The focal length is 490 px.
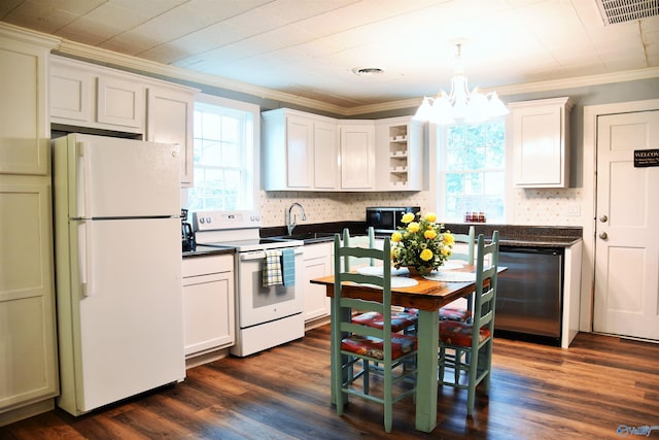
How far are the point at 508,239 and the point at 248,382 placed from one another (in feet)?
8.59

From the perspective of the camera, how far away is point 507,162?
15.7 ft

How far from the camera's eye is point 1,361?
2635 millimetres

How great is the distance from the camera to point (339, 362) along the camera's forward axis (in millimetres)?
2719

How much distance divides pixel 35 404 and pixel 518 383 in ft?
9.70

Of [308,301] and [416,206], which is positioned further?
[416,206]

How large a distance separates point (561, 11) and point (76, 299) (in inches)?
126

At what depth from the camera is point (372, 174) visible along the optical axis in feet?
17.6

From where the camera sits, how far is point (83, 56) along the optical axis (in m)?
3.42

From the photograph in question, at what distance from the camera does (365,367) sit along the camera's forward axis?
2.92 metres

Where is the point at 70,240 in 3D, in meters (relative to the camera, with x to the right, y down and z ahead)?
(-1.44, 0.11, 2.73)

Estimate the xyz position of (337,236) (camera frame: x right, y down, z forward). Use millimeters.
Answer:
(42, 89, 2641)

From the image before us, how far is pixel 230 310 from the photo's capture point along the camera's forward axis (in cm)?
371

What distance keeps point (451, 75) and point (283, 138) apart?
5.32 ft

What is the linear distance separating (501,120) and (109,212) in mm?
3724

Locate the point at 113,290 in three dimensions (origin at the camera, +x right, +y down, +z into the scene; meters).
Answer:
(-1.24, 0.40, 2.81)

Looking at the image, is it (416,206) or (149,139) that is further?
(416,206)

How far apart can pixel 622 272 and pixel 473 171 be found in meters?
1.64

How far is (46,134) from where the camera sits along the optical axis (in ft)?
9.21

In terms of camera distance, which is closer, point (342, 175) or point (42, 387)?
point (42, 387)

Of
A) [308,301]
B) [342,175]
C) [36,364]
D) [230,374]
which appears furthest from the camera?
[342,175]

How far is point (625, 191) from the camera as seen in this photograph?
4246 millimetres

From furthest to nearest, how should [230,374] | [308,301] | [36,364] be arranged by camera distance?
1. [308,301]
2. [230,374]
3. [36,364]
